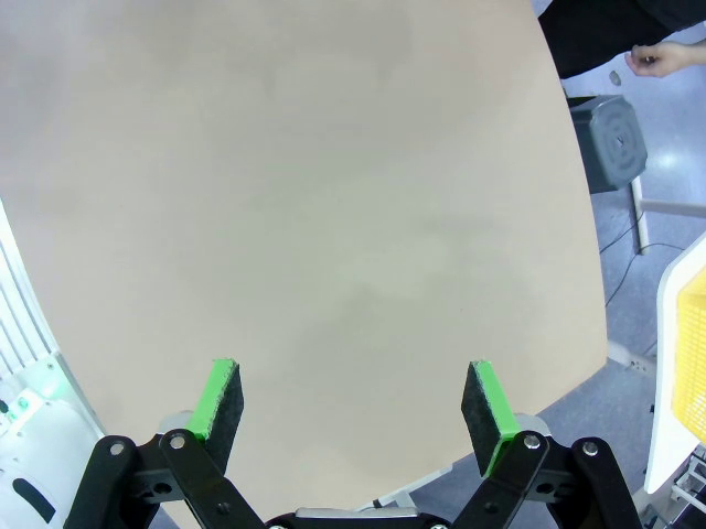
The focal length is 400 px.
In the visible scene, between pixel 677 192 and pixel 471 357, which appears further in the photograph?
pixel 677 192

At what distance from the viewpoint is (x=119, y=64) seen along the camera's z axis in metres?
0.28

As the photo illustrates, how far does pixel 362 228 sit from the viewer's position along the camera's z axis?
35.8cm

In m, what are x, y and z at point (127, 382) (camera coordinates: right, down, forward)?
(-0.217, 0.105, 0.328)

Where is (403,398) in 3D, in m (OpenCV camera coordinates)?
(0.051, 0.132, 0.403)

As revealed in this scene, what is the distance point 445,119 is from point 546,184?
14.1 cm

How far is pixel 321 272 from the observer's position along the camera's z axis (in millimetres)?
356

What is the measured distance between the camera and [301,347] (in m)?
0.36

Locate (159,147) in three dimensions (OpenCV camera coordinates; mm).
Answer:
(-166, -107, 300)

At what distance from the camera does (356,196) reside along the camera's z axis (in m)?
0.35

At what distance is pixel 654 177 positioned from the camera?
1561 mm

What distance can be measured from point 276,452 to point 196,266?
20.6cm

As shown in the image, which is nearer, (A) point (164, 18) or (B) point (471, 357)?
(A) point (164, 18)

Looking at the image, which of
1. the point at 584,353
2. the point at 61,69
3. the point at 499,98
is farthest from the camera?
the point at 584,353

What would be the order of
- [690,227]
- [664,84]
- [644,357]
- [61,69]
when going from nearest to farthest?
[61,69]
[644,357]
[664,84]
[690,227]

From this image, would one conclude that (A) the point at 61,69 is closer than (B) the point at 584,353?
Yes

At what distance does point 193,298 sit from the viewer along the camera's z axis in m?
0.33

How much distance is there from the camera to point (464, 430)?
0.43m

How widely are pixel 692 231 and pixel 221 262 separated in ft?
8.04

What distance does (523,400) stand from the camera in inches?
17.69

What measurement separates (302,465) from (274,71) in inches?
15.33

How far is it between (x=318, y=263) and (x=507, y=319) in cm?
22.0

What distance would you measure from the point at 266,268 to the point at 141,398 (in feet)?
0.59
